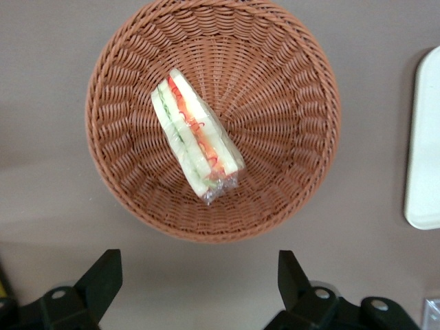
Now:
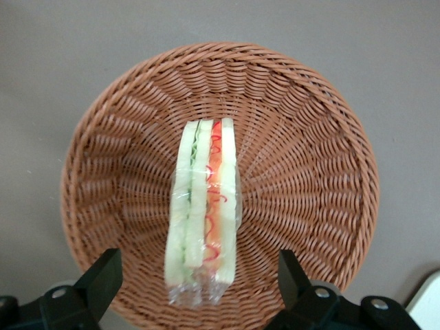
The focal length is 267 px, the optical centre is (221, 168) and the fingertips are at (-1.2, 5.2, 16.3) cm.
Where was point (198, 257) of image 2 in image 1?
[206, 169]
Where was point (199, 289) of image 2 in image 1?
[219, 186]
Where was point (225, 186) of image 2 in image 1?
[197, 116]
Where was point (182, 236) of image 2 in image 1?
[190, 164]
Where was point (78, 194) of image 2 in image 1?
[123, 189]
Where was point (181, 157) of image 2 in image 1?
[160, 119]
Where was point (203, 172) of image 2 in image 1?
[179, 117]
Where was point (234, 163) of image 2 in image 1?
[195, 97]
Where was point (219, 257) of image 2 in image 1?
[218, 159]
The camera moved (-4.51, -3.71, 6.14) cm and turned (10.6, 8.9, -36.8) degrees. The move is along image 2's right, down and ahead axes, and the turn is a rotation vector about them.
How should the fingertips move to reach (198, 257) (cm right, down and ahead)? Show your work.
Same point in image 1: (206, 169)
Lens distortion: small
Without the rotation = (206, 169) rotated by (-10.6, -8.9, 36.8) degrees = (153, 193)
Disparity in y = 193 − 257 = -64 px
Pixels from centre = 193 − 168 = 25 px
Depth = (focal length × move down − pixels from centre × move ahead) ÷ disparity = (267 × (-3.71) − 25 × 6.14) ÷ (-64) = (-990.57 − 153.5) ÷ (-64) = -1144.07 ÷ (-64) = 17.9 cm
Right of the camera = (x − centre x) × depth ÷ focal length = (198 − 221) × 17.9 ÷ 267 = -1.5 cm
Down from the camera = (y − centre y) × depth ÷ focal length = (257 − 168) × 17.9 ÷ 267 = 6.0 cm
Offset = (right, down, depth) − fingertips = (-1.5, 6.0, 17.9) − (-1.2, 5.2, 16.3) = (-0.3, 0.8, 1.6) cm
Between the fingers? maybe
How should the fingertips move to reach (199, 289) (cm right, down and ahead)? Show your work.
Same point in image 1: (219, 186)
Lens distortion: small
Without the rotation = (219, 186) rotated by (-10.6, -8.9, 36.8) degrees = (152, 216)
Disparity in y = 216 − 289 = -73 px
Pixels from centre = 216 − 168 = 48 px
Depth = (focal length × move down − pixels from centre × move ahead) ÷ disparity = (267 × (-3.71) − 48 × 6.14) ÷ (-73) = (-990.57 − 294.72) ÷ (-73) = -1285.29 ÷ (-73) = 17.6 cm
Right of the camera = (x − centre x) × depth ÷ focal length = (199 − 221) × 17.6 ÷ 267 = -1.5 cm
Down from the camera = (y − centre y) × depth ÷ focal length = (289 − 168) × 17.6 ÷ 267 = 8.0 cm
Offset = (right, down, depth) − fingertips = (-1.5, 8.0, 17.6) − (-1.2, 5.2, 16.3) = (-0.3, 2.8, 1.3) cm
Between the fingers? no
